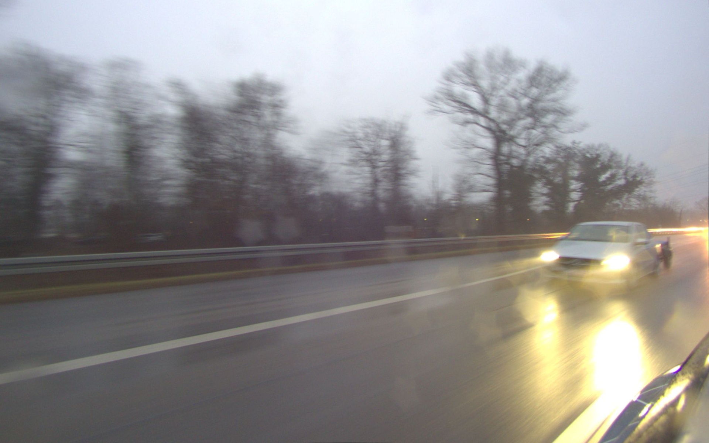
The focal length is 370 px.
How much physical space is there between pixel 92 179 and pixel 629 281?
4448cm

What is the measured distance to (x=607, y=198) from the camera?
6725 cm

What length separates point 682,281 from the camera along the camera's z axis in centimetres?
905

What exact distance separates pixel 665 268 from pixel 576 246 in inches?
150

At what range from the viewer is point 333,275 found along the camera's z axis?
966 cm

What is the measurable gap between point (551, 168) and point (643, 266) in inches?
1429

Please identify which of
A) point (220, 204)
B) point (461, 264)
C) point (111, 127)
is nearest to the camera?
point (461, 264)

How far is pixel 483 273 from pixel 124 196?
35.0 m

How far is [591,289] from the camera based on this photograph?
8076 millimetres

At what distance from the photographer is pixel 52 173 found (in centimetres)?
4940

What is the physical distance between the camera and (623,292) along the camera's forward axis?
7.76 meters

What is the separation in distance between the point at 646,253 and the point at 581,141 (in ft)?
234

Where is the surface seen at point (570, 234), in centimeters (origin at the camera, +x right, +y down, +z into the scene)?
(568, 42, 943)

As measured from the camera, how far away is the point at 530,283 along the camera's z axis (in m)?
8.75

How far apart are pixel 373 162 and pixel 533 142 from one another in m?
22.1

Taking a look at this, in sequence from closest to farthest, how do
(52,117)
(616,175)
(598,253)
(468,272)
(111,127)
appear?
(598,253)
(468,272)
(111,127)
(52,117)
(616,175)

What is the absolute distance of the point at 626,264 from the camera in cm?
802

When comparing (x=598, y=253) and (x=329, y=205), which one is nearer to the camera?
(x=598, y=253)

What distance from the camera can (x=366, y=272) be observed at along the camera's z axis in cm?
1026

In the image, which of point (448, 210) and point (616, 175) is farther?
point (616, 175)

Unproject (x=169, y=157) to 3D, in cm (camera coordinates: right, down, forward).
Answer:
(-1062, -341, 2161)

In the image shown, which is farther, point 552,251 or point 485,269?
point 485,269

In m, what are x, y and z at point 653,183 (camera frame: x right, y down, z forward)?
(52.03, -5.60, 62.90)
